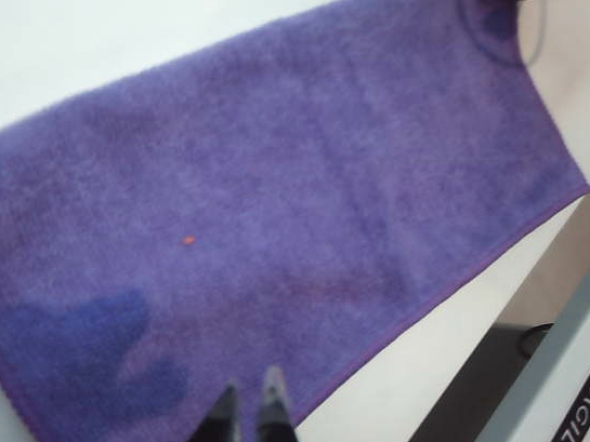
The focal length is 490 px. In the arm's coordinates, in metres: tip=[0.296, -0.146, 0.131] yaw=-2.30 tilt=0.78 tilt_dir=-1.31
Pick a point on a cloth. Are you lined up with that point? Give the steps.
Cloth: pixel (272, 197)
Going straight down, the gripper lands at: (146, 339)
Gap right in the picture ~ 0.047 m
Gap up in the picture ~ 0.055 m
Picture right, in the arm's axes = (cos(yaw), sin(yaw)) = (cos(-2.30), sin(-2.30)) = (-0.666, -0.746)
Picture up, in the arm's axes = (-sin(yaw), cos(yaw)) = (0.746, -0.666)
Move = gap right * picture right + gap up * picture up = 0.047 * (-0.666, -0.746) + 0.055 * (0.746, -0.666) = (0.010, -0.072) m
New position = tip + move = (0.296, -0.146) + (0.010, -0.072) = (0.306, -0.218) m
Distance to move = sqrt(0.010**2 + (-0.072)**2) = 0.073 m
Lined up (within 0.02 m)? 0.073 >= 0.02, so no
